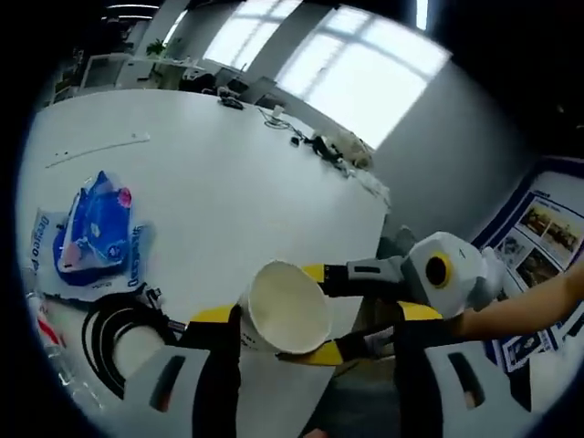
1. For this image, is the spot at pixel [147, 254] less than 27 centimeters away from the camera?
Yes.
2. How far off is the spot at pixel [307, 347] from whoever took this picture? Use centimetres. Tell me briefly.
Around 11.6 centimeters.
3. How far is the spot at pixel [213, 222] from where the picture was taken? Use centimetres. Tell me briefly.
Looks like 27.5 centimeters.
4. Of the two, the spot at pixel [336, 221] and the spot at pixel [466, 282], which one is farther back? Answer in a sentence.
The spot at pixel [336, 221] is further away.
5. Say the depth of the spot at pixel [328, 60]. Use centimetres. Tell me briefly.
181.8 centimeters from the camera.
